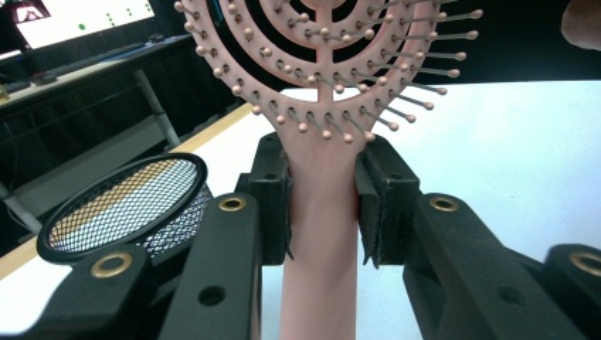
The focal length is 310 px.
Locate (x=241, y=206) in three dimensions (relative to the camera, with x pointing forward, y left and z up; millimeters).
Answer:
(75, 14, -9)

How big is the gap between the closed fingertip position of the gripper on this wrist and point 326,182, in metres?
0.015

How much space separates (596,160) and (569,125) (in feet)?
0.198

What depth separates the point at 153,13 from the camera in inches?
61.48

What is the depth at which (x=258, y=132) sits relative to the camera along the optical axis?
1.511ft

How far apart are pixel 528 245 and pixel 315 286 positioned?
169 millimetres

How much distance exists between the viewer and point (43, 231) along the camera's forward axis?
15.7 cm

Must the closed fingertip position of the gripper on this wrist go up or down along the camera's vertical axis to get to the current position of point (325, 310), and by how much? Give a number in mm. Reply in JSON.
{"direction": "down", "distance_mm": 45}

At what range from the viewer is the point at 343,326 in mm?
104

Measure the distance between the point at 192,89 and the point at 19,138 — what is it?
1.014 metres

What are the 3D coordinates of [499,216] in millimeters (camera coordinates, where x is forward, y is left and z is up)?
(219, -143, -33)

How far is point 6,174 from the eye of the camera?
1327mm

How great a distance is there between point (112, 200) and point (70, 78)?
1072mm

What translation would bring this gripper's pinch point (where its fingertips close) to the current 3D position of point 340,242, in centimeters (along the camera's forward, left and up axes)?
(-1.2, -0.3, -2.2)

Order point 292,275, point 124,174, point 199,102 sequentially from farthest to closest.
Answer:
point 199,102 > point 124,174 > point 292,275

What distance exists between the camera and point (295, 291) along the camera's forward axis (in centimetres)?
10.2

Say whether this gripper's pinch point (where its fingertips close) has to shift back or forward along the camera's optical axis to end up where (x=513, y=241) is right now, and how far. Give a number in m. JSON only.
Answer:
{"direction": "forward", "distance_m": 0.088}

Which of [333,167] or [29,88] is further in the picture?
[29,88]

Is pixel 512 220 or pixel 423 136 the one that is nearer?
pixel 512 220

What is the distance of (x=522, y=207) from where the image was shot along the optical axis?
0.723 feet

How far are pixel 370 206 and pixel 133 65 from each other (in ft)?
4.006

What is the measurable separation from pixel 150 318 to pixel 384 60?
89 mm

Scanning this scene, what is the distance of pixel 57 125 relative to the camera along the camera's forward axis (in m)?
1.451

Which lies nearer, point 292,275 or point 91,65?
point 292,275

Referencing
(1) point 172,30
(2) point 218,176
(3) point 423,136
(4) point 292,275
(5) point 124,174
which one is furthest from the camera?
(1) point 172,30

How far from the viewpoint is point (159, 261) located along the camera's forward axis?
0.069 metres

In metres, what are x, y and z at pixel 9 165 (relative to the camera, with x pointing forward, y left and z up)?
(1.338, 1.276, 0.023)
